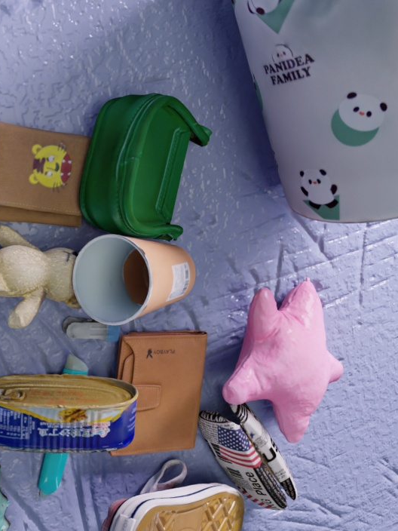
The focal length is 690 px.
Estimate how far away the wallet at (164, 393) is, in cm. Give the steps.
Edges: (156, 331), (156, 453)
True size parallel to the image plane ≈ 12.8 cm
Apparent size = 453 - 331 = 122 px
Depth = focal length * true size / apparent size = 690 * 12.8 / 122 = 72.4 cm
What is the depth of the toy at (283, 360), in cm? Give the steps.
Edges: (309, 278), (229, 404)
True size parallel to the image plane ≈ 16.6 cm
Apparent size = sqrt((309 - 229)^2 + (404 - 278)^2) = 149 px
Depth = focal length * true size / apparent size = 690 * 16.6 / 149 = 76.9 cm
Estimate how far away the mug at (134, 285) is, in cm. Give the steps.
Edges: (72, 280), (195, 280)
True size parallel to the image plane ≈ 11.4 cm
Apparent size = 195 - 72 = 123 px
Depth = focal length * true size / apparent size = 690 * 11.4 / 123 = 64.0 cm
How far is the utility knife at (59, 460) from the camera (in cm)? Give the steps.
Edges: (78, 358), (45, 495)
True size parallel to the image plane ≈ 14.4 cm
Apparent size = sqrt((78 - 45)^2 + (495 - 358)^2) = 141 px
Depth = focal length * true size / apparent size = 690 * 14.4 / 141 = 70.5 cm
